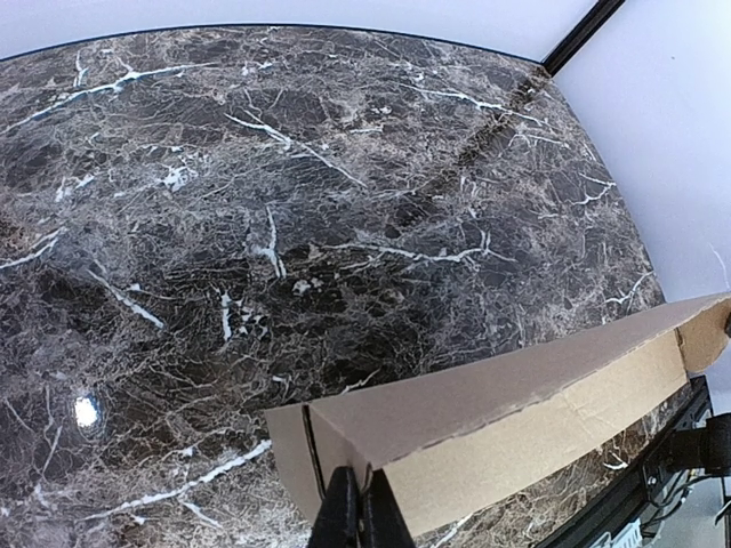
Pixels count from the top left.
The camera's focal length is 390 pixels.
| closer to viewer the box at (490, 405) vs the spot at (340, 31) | The box at (490, 405) |
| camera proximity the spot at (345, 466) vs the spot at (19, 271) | The spot at (345, 466) |
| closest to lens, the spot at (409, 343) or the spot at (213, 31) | The spot at (409, 343) |
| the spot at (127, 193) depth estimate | 0.314 meters |
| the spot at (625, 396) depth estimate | 0.184 meters |
